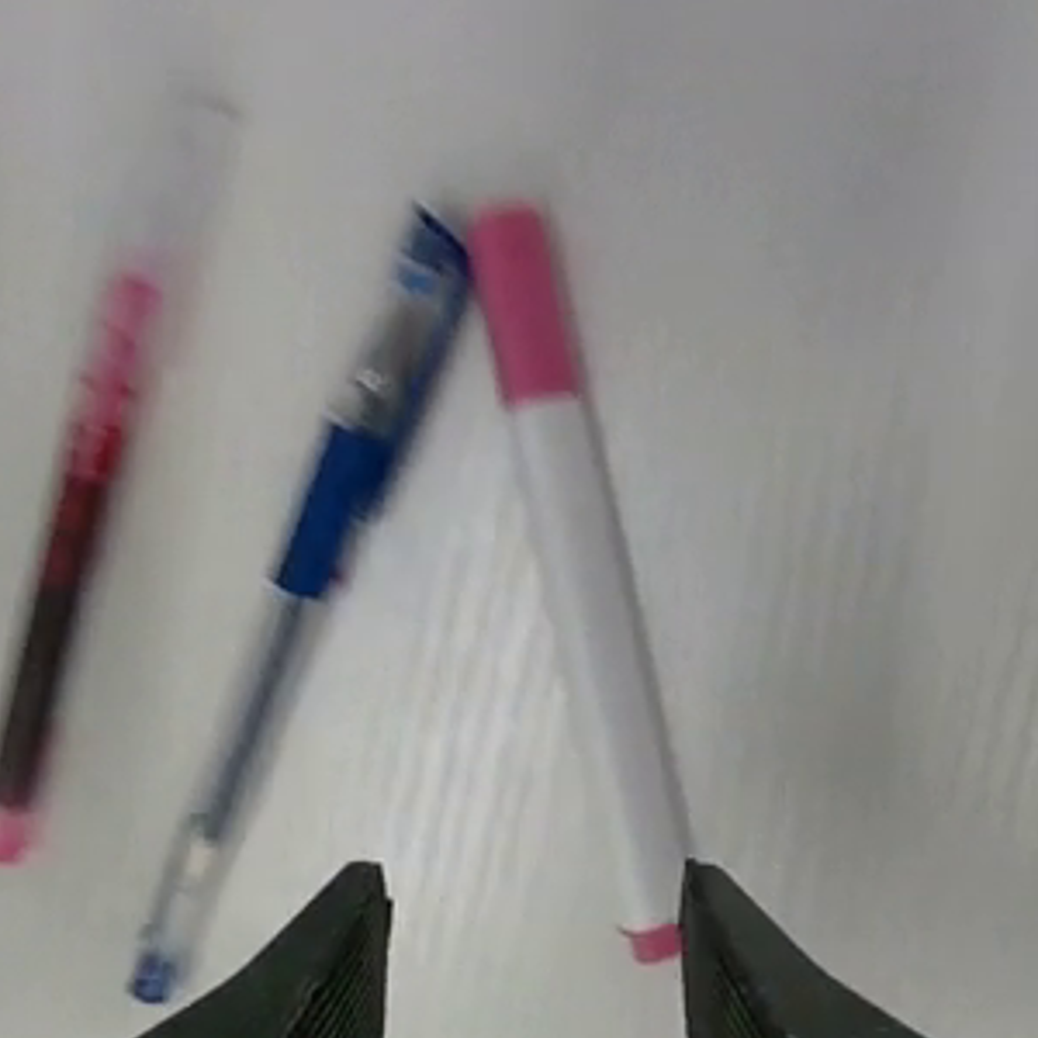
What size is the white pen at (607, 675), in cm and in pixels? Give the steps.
True span ≈ 12.0 cm
Edge pixels: (502, 207), (671, 956)
Span in the image = √((671 − 502)² + (956 − 207)²) = 768 px
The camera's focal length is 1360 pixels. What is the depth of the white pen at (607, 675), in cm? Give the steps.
Depth = focal length × true span ÷ span in the image = 1360 × 12.0 ÷ 768 = 21.2 cm
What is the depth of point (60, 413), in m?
0.231
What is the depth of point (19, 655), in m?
0.240
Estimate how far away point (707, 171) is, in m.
0.198
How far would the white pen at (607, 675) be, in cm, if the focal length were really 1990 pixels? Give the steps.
Depth = focal length × true span ÷ span in the image = 1990 × 12.0 ÷ 768 = 31.1 cm
